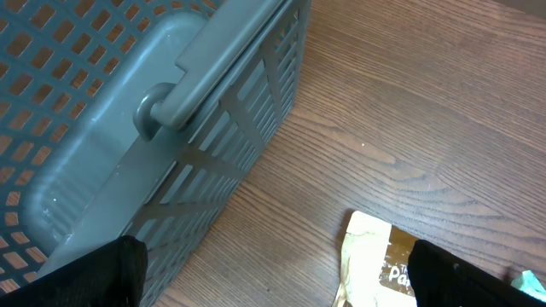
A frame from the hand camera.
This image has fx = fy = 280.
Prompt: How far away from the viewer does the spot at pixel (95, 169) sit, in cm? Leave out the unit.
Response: 37.0

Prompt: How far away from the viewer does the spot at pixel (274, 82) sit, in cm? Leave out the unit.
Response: 21.0

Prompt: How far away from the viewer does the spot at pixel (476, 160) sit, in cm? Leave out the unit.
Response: 33.4

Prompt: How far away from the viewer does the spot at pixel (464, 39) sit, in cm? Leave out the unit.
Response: 36.6

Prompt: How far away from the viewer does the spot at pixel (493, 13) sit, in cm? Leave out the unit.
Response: 36.8

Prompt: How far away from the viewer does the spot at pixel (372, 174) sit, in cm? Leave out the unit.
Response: 34.6

